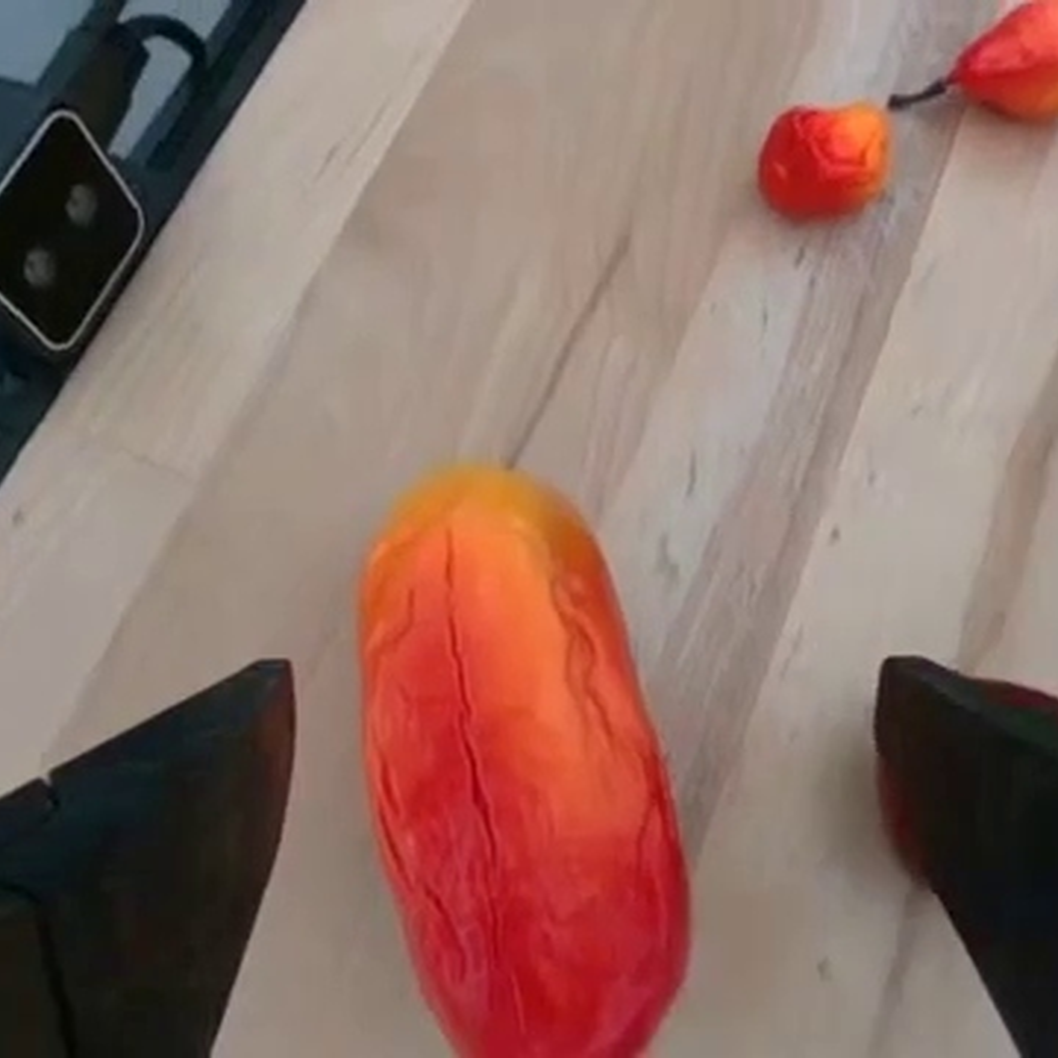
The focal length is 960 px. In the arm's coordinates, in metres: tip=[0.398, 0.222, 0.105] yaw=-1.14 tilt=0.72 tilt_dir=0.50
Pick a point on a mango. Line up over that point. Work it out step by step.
Mango: pixel (518, 768)
Going straight down, the gripper lands at: (575, 758)
Error right in the image ≈ -0.010 m
Error up in the image ≈ -0.002 m
Image right, in the arm's axes = (cos(yaw), sin(yaw)) = (cos(-1.14), sin(-1.14)) = (0.418, -0.909)
Image up, in the arm's axes = (-sin(yaw), cos(yaw)) = (0.909, 0.418)
Move = error right × image right + error up × image up = -0.010 × (0.418, -0.909) + (-0.002) × (0.909, 0.418) = (-0.006, 0.008) m
Target = tip + move = (0.398, 0.222) + (-0.006, 0.008) = (0.392, 0.230) m
Length of the move = √((-0.006)² + 0.008²) = 0.010 m
Already lined up (within 0.02 m)? 0.010 < 0.02, so yes
